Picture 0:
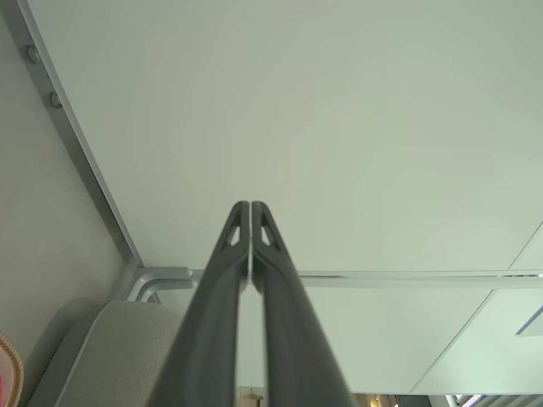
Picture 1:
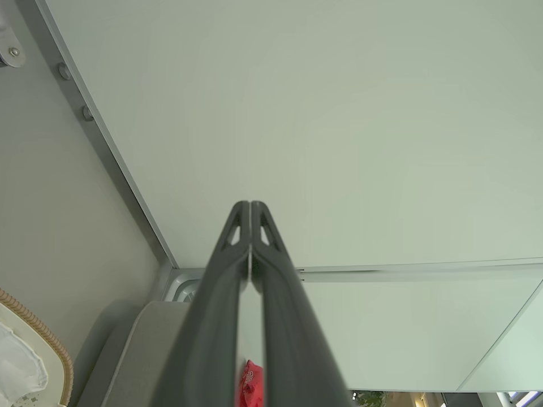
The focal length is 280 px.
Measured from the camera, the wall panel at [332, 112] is 56.3 centimeters away.
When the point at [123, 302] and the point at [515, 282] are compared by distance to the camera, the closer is the point at [123, 302].
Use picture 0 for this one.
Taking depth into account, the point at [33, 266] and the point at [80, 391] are 27.1 centimeters apart.
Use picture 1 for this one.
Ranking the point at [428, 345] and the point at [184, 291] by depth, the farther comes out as the point at [428, 345].
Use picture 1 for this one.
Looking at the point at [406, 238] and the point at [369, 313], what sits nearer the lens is the point at [406, 238].
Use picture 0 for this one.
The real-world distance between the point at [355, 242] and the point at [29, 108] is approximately 86.3 centimeters.
